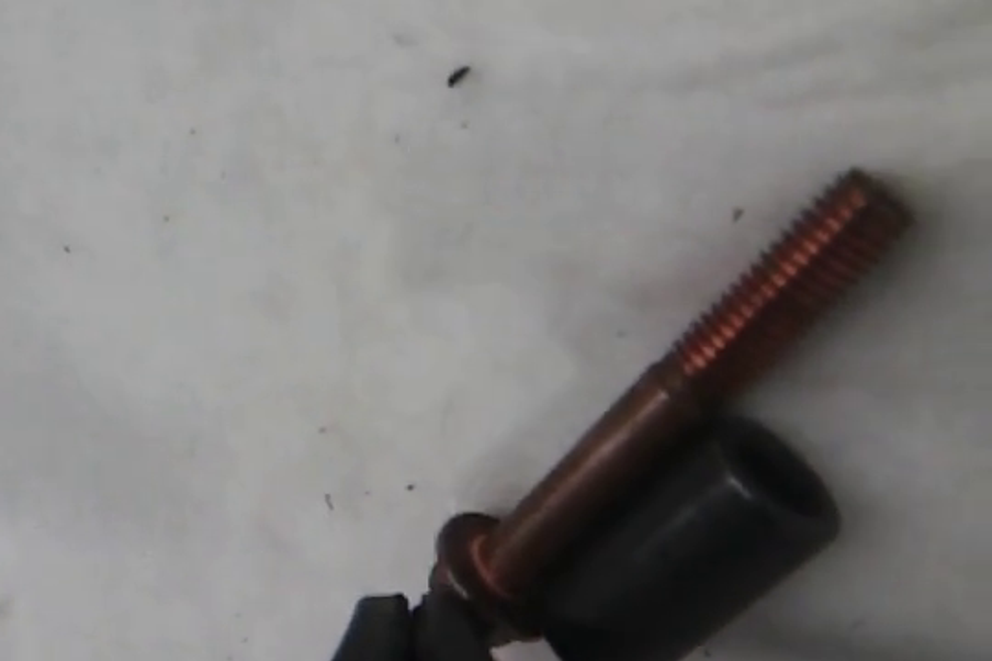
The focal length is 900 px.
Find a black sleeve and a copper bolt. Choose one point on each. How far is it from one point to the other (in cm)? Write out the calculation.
Black sleeve: at (682, 586), depth ≈ 10.3 cm
Copper bolt: at (625, 428), depth ≈ 10.6 cm
Offset across the image ≈ 1.9 cm
Depth offset = 10.6 - 10.3 = 0.3 cm
Distance = sqrt(offset across the image^2 + depth offset^2) = sqrt(1.9^2 + 0.3^2) = 1.9 cm
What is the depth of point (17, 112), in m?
0.147
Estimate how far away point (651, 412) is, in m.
0.104
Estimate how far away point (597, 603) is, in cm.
10.9
